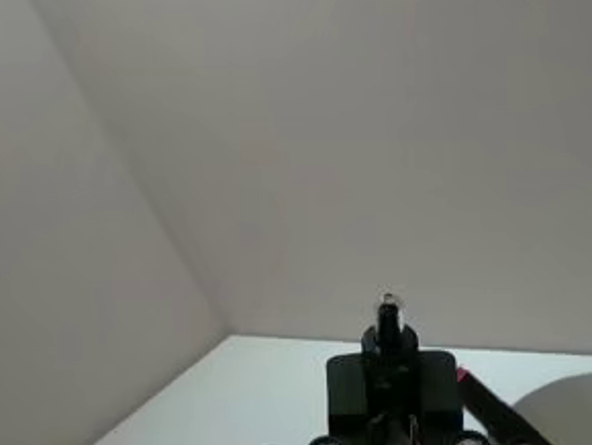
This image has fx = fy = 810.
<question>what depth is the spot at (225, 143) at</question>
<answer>About 855 millimeters from the camera.</answer>
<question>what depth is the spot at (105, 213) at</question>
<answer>About 1021 millimeters from the camera.</answer>
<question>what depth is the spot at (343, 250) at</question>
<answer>About 802 millimeters from the camera.</answer>
